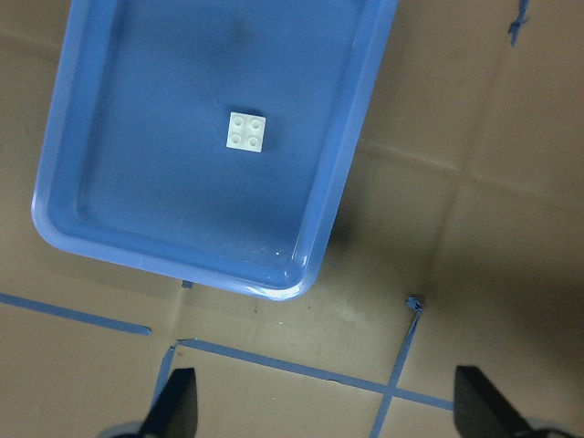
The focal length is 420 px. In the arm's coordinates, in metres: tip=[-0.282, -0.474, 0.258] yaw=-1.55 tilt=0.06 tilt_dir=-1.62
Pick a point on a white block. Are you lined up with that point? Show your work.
White block: at (246, 127)
Where the gripper would land: (293, 246)
Error right in the picture ≈ -0.041 m
Error up in the picture ≈ 0.117 m
Picture right, in the arm's axes = (cos(yaw), sin(yaw)) = (cos(-1.55), sin(-1.55)) = (0.021, -1.000)
Picture up, in the arm's axes = (-sin(yaw), cos(yaw)) = (1.000, 0.021)
Move = error right * picture right + error up * picture up = -0.041 * (0.021, -1.000) + 0.117 * (1.000, 0.021) = (0.116, 0.043) m
New position = tip + move = (-0.282, -0.474) + (0.116, 0.043) = (-0.166, -0.431) m
Distance to move = sqrt(0.116^2 + 0.043^2) = 0.124 m
Lined up (within 0.02 m)? 0.124 >= 0.02, so no
